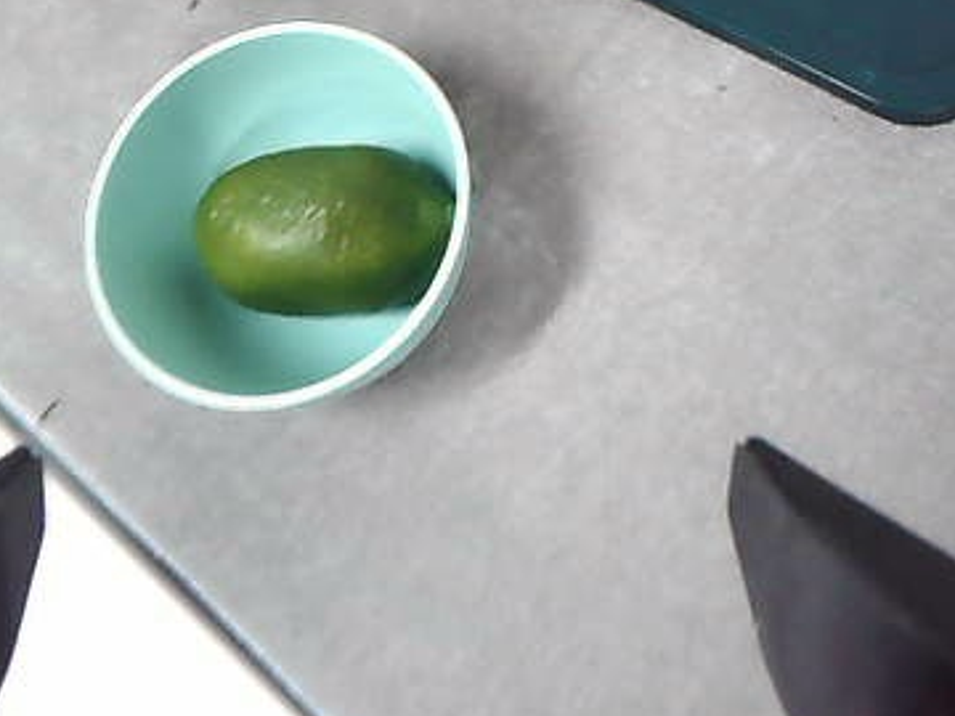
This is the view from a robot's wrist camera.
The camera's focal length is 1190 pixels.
Which side should I shove the avocado from, right or left, so it slides out of the frame across the closer side edge?
right
Would swinging the camera left bring the avocado closer to the middle of the image?
yes
